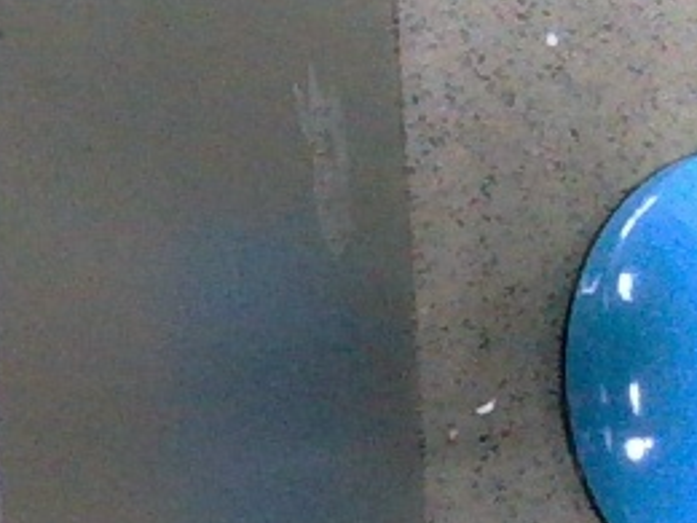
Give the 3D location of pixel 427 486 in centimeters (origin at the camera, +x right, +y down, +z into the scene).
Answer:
(2.1, 6.0, 28.8)

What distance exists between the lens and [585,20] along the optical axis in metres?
0.34

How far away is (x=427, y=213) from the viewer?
0.30 m

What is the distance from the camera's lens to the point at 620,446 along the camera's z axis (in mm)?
305

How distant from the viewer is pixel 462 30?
12.51 inches

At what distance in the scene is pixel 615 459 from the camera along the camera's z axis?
30.5cm

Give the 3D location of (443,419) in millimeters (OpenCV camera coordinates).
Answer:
(25, 43, 294)

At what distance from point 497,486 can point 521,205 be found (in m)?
0.08

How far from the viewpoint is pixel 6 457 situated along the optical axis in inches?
3.29

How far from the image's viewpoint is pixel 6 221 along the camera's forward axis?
0.09 metres

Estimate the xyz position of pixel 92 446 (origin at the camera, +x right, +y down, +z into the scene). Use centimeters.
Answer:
(-2.3, 1.6, 9.2)

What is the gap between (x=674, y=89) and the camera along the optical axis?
35.2 centimetres

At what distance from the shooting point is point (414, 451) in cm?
26.9
